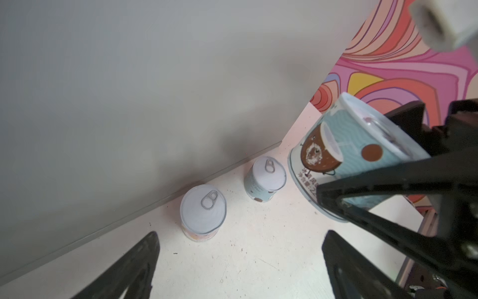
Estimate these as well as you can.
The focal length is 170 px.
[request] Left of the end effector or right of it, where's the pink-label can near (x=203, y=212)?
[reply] left
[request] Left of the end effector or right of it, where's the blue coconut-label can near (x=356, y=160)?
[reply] right
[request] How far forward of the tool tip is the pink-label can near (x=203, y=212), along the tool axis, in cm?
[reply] 13.4 centimetres
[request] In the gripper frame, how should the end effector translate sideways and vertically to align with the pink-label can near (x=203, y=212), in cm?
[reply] 5.7 centimetres to the left and 11.9 centimetres down
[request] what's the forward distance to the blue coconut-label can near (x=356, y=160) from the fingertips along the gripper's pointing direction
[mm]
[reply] 27 millimetres
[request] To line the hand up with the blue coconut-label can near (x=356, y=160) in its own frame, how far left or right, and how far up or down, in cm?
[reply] 7.4 centimetres to the right and 3.4 centimetres up
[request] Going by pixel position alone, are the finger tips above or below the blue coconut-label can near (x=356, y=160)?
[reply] below
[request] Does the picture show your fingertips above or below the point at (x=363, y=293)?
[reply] above
